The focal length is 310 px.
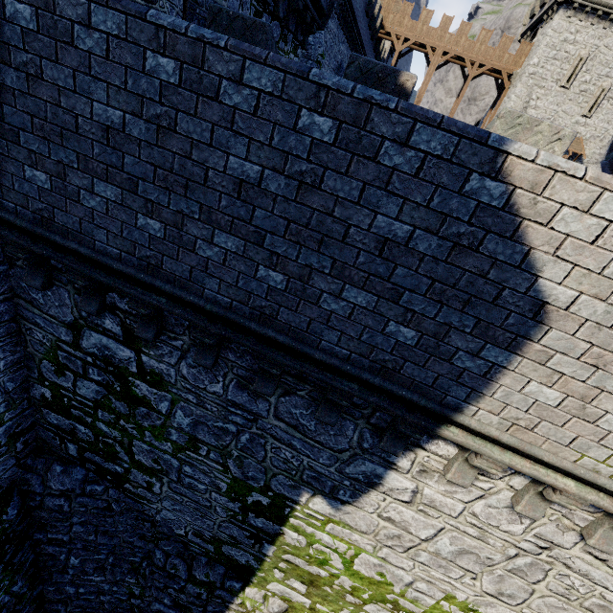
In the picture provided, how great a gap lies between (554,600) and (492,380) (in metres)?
4.93

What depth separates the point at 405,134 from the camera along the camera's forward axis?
8.14 ft

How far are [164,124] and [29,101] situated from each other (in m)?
1.60

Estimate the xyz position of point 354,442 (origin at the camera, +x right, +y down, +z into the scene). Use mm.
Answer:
(743, 2098, 4711)

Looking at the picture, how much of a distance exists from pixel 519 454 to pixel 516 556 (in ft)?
8.72

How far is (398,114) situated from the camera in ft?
7.99

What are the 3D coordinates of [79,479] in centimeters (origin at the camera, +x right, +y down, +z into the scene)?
(-533, 407, 721)

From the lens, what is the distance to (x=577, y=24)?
25922 mm

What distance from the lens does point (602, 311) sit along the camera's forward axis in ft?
8.67

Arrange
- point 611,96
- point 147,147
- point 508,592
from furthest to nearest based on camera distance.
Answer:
point 611,96, point 508,592, point 147,147

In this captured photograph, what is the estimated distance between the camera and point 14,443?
669 centimetres

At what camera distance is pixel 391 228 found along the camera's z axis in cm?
281

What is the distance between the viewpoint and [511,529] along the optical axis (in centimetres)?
462

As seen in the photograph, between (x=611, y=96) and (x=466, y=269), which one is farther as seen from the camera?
(x=611, y=96)

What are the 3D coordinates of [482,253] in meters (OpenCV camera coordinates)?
(1.55, -0.47, 2.70)

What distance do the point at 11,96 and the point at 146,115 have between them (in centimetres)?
164

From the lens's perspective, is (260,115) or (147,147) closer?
(260,115)

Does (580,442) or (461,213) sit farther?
(580,442)

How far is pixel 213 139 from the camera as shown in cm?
288

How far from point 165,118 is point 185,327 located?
2748 millimetres

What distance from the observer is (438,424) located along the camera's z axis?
3688mm

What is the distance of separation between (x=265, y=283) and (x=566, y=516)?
524 cm

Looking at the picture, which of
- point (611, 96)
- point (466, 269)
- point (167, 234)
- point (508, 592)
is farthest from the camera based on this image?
point (611, 96)
